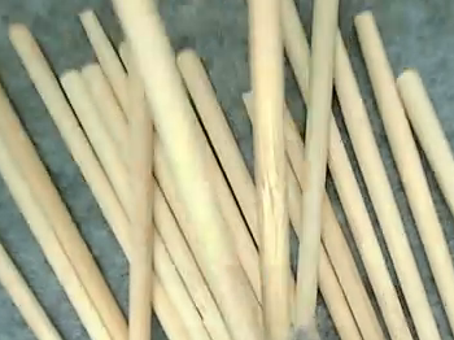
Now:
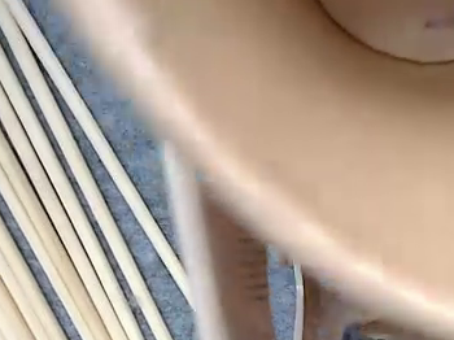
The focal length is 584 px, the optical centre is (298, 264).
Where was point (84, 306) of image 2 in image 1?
out of view
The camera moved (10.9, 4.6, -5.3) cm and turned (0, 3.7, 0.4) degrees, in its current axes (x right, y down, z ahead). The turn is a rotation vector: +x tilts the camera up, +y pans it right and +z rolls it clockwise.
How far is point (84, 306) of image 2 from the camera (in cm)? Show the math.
Same point in image 1: out of view, so can't triangulate
Estimated depth ≈ 22.3 cm
